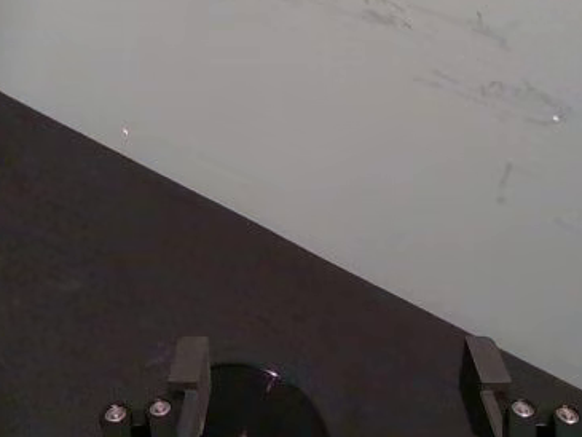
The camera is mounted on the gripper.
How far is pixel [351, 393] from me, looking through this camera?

Maybe 13.5 in.

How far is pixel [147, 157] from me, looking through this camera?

Maybe 18.4 in.

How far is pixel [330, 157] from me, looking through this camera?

Maybe 16.5 in.

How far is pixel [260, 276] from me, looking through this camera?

Maybe 15.7 in.

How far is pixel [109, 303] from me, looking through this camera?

Maybe 13.2 in.

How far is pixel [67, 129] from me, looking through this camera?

Maybe 18.3 in.

